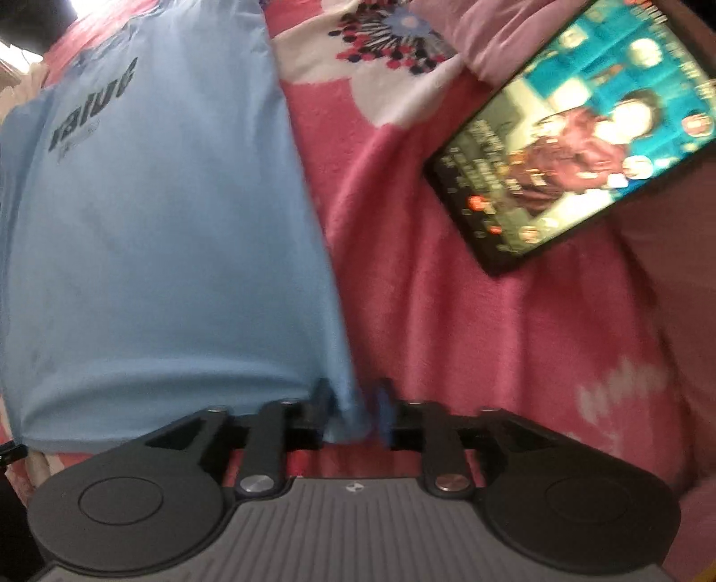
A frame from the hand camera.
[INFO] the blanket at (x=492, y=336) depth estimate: 17.9 cm
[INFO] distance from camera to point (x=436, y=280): 18.4 cm
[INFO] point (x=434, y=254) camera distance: 18.6 cm
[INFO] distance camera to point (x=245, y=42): 21.0 cm
